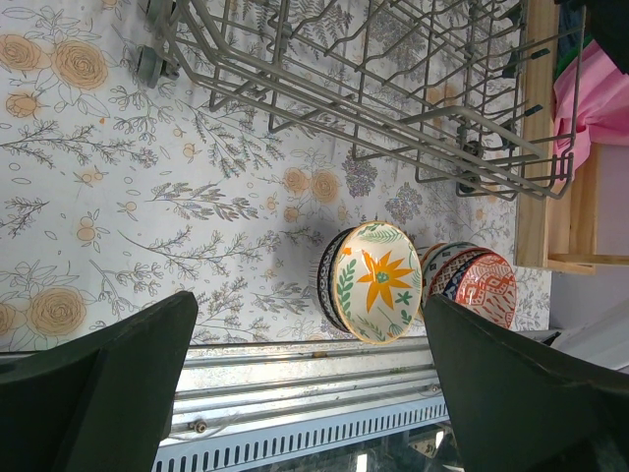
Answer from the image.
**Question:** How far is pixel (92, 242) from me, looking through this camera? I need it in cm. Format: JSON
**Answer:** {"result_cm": 31.8}

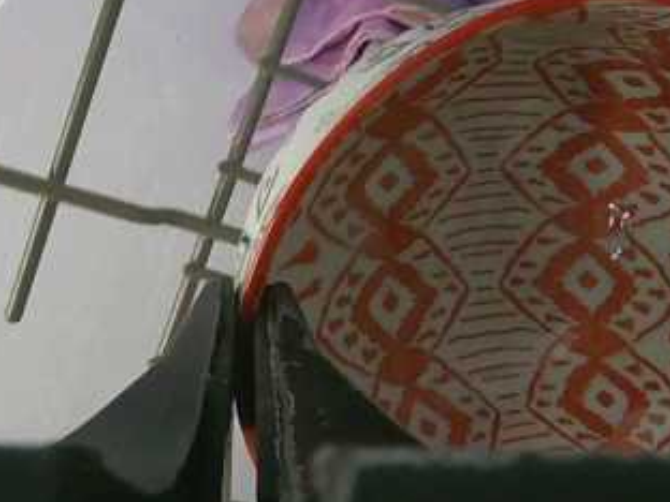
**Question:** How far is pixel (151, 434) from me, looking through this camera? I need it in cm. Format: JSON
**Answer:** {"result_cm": 8.2}

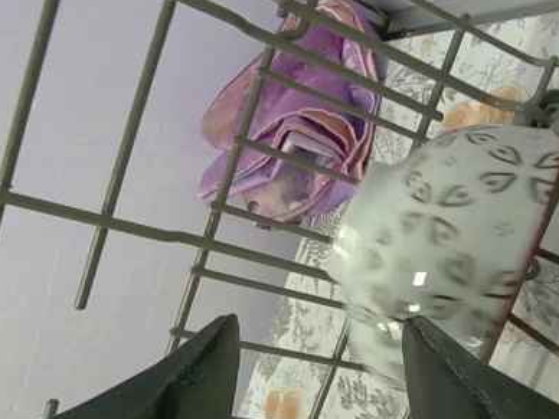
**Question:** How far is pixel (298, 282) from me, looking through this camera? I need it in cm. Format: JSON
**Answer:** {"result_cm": 55.9}

